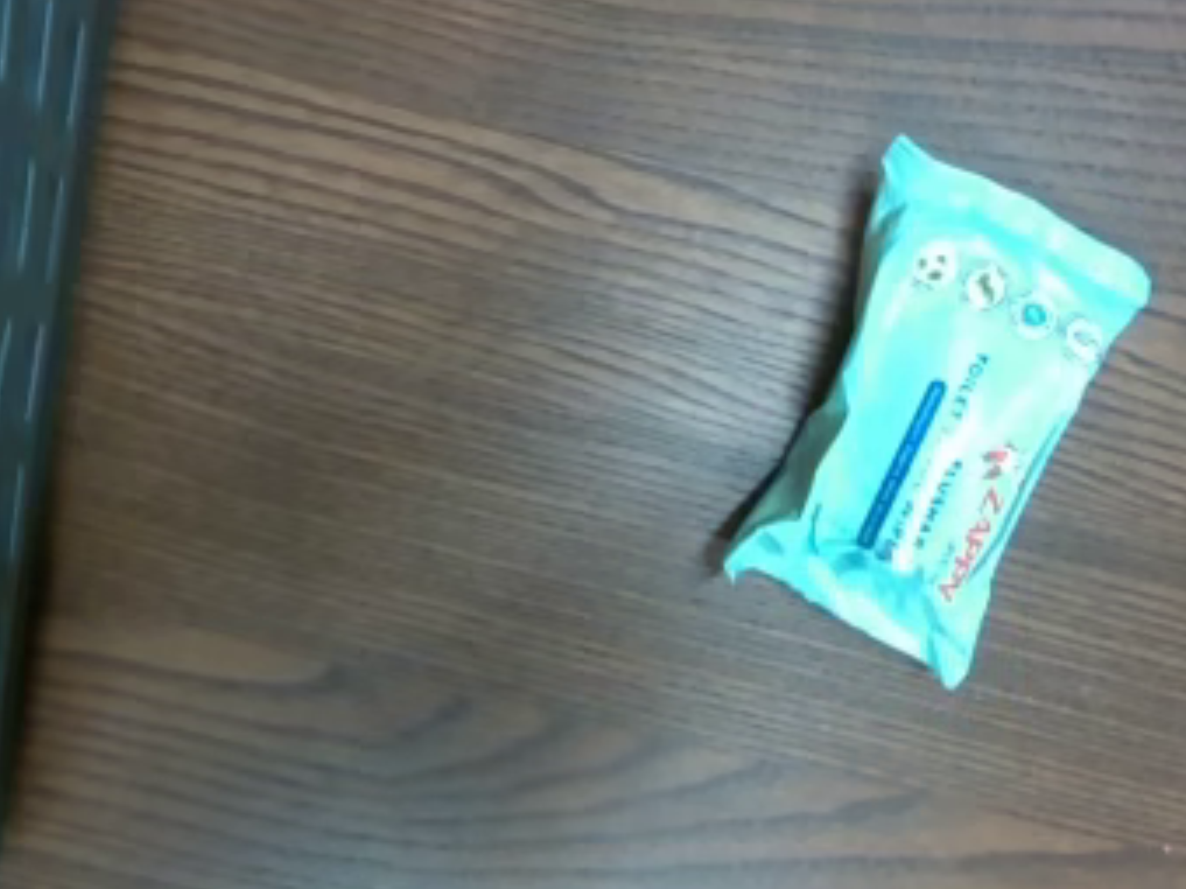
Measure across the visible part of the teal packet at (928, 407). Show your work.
True size ≈ 12.4 cm
Edges: (830, 612), (1030, 199)
Size in the image = √((1030 − 830)² + (612 − 199)²) = 459 px
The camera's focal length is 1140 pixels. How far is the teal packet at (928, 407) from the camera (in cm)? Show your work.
Distance from the camera = focal length × true size ÷ size in the image = 1140 × 12.4 ÷ 459 = 30.8 cm
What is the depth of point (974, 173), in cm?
32.6
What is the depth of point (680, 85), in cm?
32.2
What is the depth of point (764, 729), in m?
0.350
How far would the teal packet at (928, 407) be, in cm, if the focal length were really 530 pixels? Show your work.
Distance from the camera = focal length × true size ÷ size in the image = 530 × 12.4 ÷ 459 = 14.3 cm
